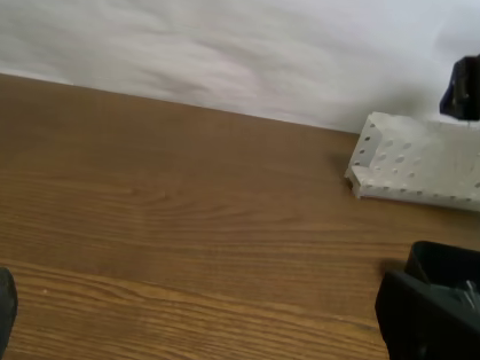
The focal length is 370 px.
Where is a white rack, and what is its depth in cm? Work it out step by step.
Location: (439, 164)
Endpoints: (431, 203), (443, 123)
Size in pixels = √((443 − 431)² + (203 − 123)²) = 81 px
True size ≈ 10.2 cm
Depth = focal length × true size / size in pixels = 370 × 10.2 / 81 = 46.6 cm
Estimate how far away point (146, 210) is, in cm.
38.4
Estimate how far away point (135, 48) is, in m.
0.60
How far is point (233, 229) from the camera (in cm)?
37.8
